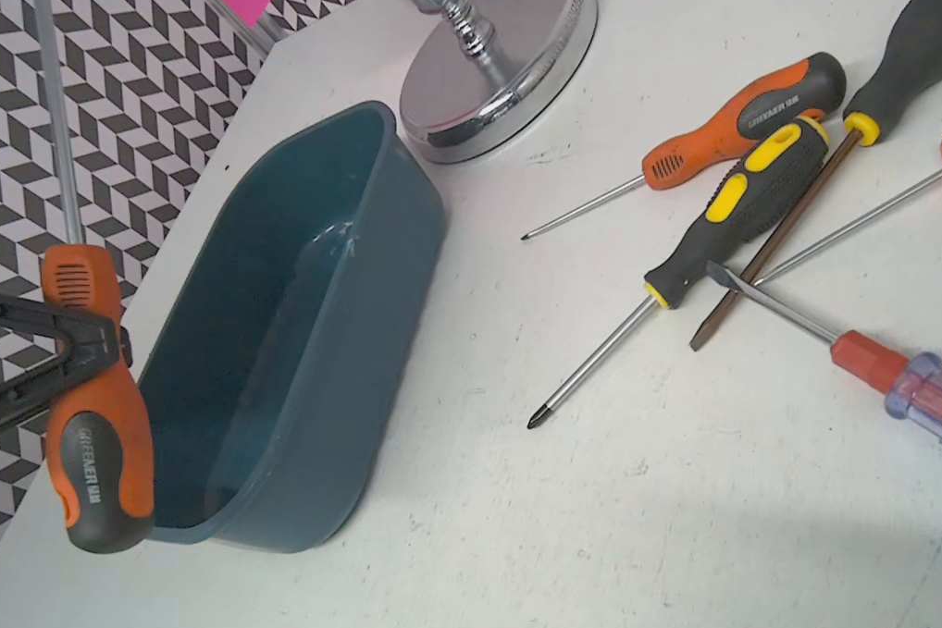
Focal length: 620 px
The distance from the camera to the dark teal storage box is 30.0 cm.
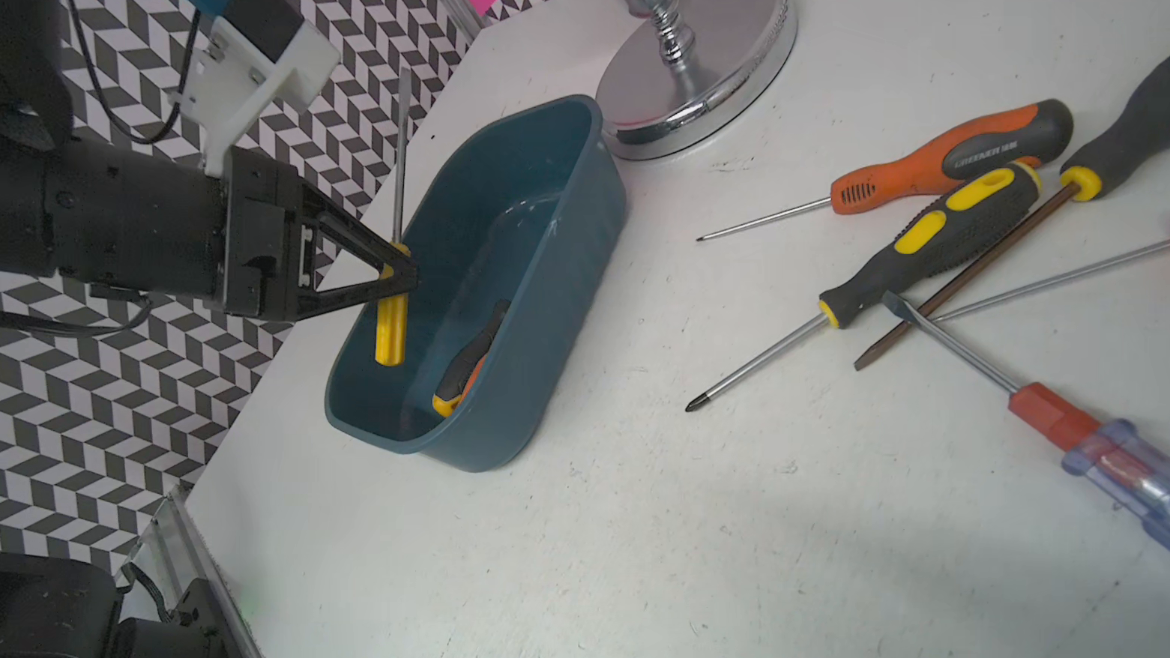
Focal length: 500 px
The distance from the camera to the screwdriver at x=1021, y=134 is 19.2 cm.
